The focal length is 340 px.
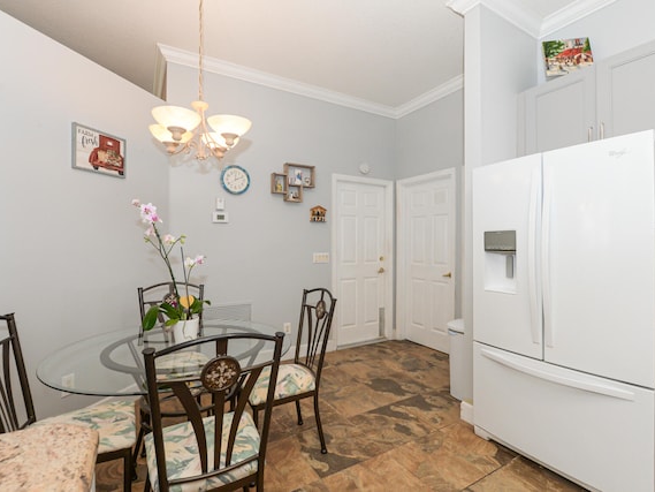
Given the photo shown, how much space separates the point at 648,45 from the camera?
5.96 ft

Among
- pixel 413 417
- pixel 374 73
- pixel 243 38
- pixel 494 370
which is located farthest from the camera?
pixel 374 73

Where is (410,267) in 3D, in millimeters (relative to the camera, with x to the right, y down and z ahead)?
(1066, 280, 4326)

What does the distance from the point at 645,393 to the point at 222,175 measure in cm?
336

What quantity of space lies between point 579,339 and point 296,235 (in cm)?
273

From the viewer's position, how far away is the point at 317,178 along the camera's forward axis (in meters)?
3.90

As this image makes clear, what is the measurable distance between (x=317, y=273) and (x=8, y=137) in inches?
108

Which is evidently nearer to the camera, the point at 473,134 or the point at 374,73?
the point at 473,134

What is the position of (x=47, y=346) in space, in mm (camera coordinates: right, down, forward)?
(-1827, 655, 2276)

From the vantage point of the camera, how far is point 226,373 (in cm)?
117

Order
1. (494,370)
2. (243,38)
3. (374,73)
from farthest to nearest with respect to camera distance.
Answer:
(374,73)
(243,38)
(494,370)

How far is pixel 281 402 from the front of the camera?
1.98 meters

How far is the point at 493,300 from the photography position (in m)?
2.02

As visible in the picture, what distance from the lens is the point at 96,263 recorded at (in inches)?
103

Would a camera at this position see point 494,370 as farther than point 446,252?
No

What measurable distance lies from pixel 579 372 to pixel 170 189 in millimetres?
3330

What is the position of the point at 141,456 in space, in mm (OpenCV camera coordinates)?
(-1089, 1233, 2019)

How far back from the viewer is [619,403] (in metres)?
1.52

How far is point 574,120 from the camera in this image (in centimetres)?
212

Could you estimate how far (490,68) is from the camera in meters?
2.35

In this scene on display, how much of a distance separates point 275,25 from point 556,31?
2183 millimetres

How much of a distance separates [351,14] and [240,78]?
4.53ft

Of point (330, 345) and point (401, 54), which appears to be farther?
point (330, 345)
